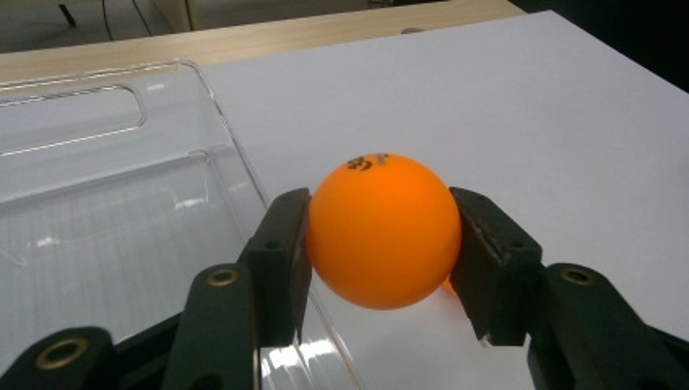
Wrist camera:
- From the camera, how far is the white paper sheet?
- around 0.350 m
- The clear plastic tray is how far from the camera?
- around 0.239 m
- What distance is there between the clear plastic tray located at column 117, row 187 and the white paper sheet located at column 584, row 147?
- around 0.412 m
